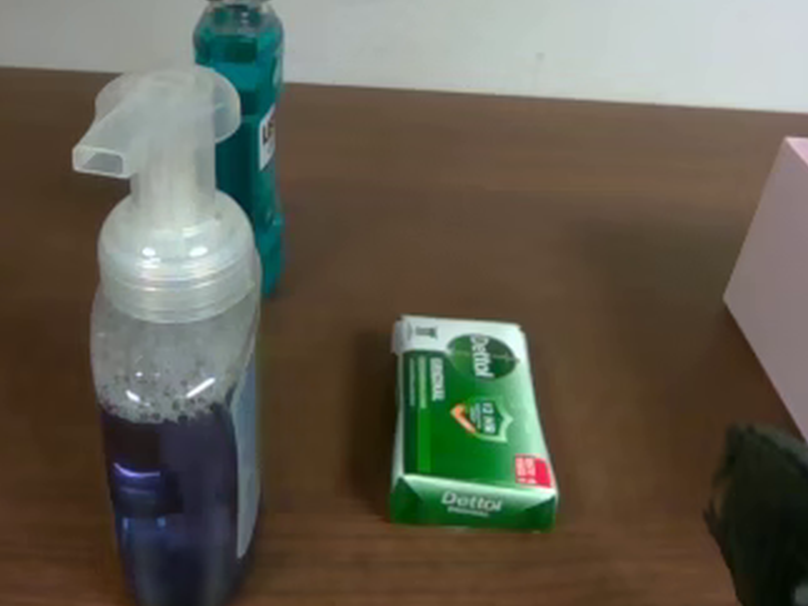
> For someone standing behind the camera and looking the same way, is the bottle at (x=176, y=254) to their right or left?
left
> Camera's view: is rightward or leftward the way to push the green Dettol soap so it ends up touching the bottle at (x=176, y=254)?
leftward
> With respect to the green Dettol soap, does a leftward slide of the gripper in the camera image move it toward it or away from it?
away from it
